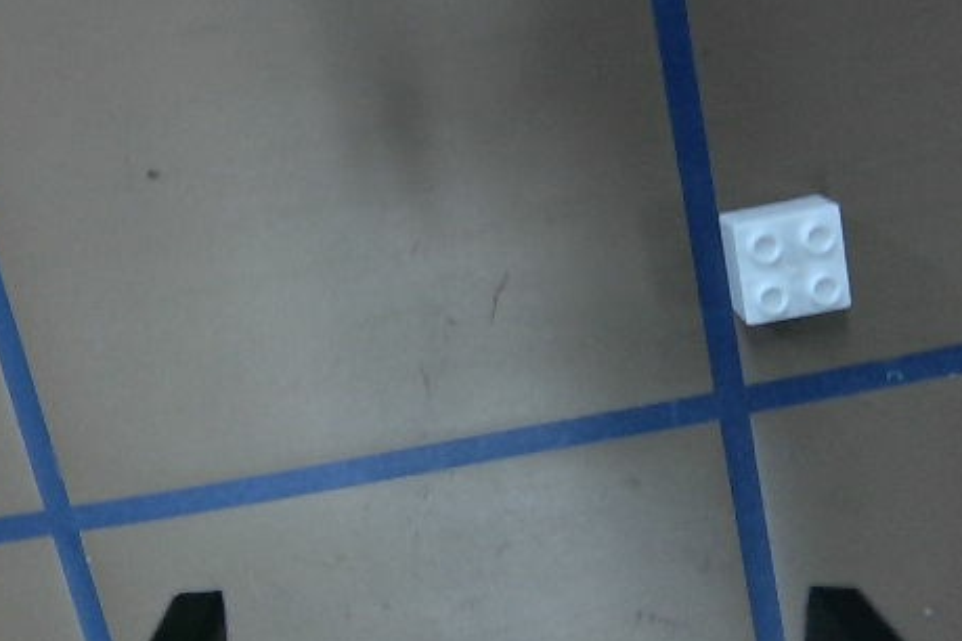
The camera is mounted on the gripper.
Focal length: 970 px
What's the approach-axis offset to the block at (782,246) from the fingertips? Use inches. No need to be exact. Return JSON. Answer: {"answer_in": 6}
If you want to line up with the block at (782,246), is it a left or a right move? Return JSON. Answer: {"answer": "right"}
